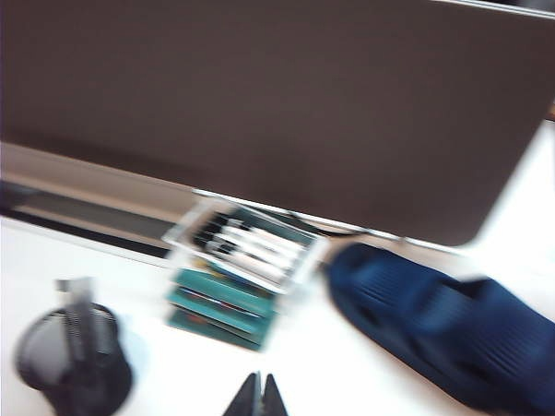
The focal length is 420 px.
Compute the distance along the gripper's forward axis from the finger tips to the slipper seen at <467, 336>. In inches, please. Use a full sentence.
Ignoring sideways offset, the slipper seen at <467, 336> is ahead of the fingertips along the approach axis by 9.7 inches.
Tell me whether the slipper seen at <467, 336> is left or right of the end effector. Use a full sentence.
With respect to the fingers, the slipper seen at <467, 336> is located on the right.
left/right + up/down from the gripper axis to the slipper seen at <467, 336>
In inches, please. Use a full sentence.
The alignment correction needed for the slipper seen at <467, 336> in the tool frame is 6.9 inches to the right and 9.6 inches down.
